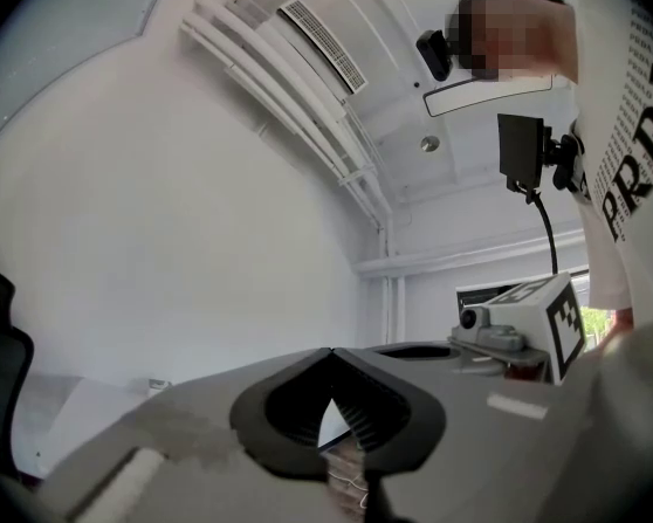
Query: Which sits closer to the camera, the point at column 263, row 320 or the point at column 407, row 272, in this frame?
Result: the point at column 263, row 320
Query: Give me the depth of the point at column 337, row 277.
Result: roughly 192 centimetres
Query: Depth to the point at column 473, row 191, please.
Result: roughly 196 centimetres
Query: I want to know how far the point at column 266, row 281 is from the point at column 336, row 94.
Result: roughly 165 centimetres
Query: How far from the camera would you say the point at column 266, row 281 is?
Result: roughly 123 centimetres
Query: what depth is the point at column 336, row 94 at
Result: roughly 114 centimetres
